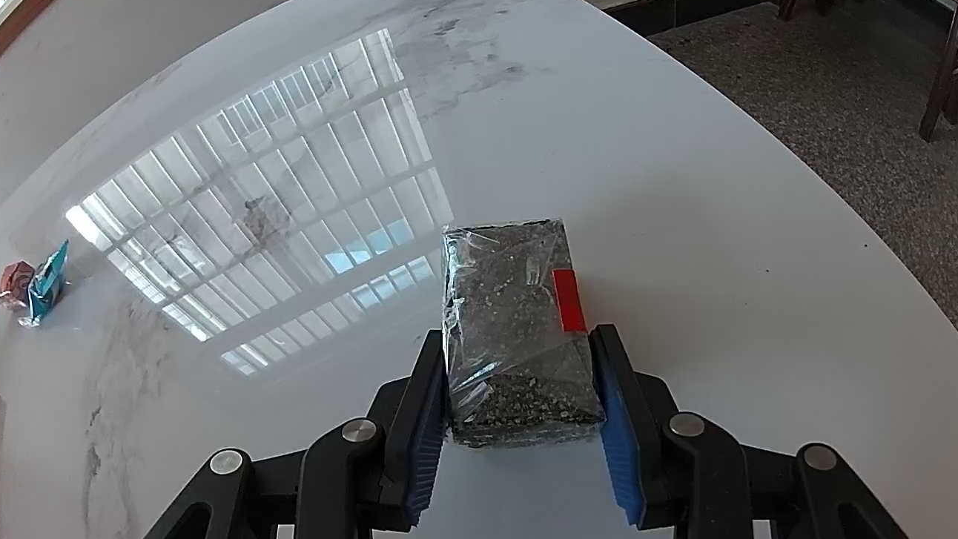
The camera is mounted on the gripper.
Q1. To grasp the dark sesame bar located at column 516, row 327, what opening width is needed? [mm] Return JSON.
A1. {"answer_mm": 35}

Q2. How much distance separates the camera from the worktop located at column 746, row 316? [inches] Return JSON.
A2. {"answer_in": 5.0}

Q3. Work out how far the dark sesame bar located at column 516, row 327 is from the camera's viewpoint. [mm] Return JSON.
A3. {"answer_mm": 108}

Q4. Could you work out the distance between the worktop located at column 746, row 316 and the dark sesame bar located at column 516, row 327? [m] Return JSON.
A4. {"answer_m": 0.073}

